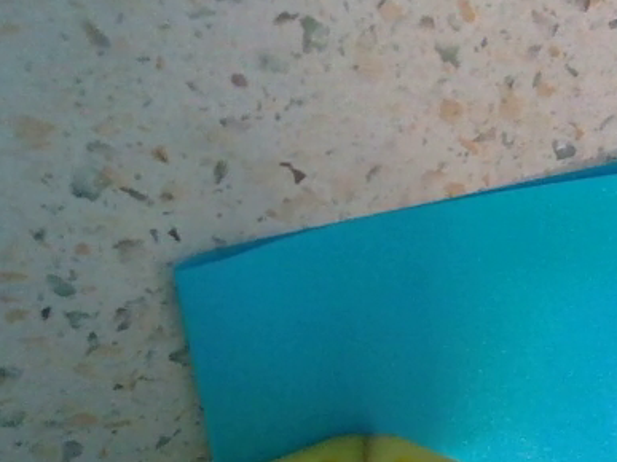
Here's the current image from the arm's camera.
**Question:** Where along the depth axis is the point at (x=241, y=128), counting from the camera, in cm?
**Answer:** 7 cm.

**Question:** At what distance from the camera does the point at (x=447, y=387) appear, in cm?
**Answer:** 9 cm.

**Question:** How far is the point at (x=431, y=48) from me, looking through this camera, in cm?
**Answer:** 7 cm.

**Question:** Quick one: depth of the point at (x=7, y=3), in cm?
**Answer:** 6 cm.

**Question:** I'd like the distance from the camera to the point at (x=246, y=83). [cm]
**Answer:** 7 cm.

